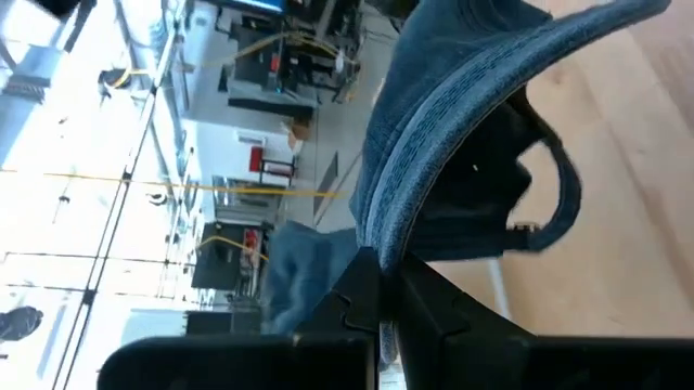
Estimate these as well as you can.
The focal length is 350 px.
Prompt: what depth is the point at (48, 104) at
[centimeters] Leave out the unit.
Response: 275.6

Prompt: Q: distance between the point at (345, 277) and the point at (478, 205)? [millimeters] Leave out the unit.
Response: 79

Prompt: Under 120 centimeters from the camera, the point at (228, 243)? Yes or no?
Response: no

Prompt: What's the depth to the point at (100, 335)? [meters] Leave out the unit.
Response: 2.696

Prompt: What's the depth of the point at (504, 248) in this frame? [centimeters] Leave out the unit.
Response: 14.6

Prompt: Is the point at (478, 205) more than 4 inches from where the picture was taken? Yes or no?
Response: yes

